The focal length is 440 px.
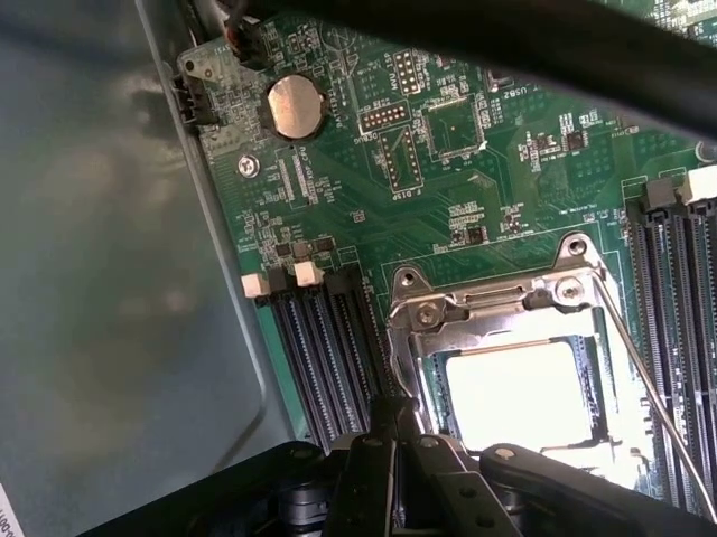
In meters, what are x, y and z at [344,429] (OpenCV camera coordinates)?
(-0.005, 0.063, 0.177)

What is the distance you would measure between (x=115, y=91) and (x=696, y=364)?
199 millimetres

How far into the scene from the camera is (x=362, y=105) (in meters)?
0.146

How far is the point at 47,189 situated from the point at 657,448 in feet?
0.655

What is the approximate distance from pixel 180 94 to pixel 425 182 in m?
0.089

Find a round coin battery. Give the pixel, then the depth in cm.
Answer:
(294, 109), 14.6 cm

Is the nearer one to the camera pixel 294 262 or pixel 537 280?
pixel 537 280

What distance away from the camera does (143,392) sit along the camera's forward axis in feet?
0.394

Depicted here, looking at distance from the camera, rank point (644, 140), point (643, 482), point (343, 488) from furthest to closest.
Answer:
point (643, 482)
point (644, 140)
point (343, 488)

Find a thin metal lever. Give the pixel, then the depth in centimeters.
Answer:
(650, 387), 14.4 centimeters

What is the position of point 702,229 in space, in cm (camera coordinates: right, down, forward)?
(10.0, -1.3, 12.7)

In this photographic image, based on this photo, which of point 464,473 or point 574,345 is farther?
point 574,345

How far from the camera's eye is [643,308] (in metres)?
0.139

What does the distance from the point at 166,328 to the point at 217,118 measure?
3.05 inches

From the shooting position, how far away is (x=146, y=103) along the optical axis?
0.469 feet

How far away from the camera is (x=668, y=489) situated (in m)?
0.153

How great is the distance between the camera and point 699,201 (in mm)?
117

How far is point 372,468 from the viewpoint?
0.307 feet

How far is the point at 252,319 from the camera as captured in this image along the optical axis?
0.174 metres

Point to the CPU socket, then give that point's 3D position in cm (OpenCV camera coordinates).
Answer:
[504,308], at (4.8, 1.1, 14.5)
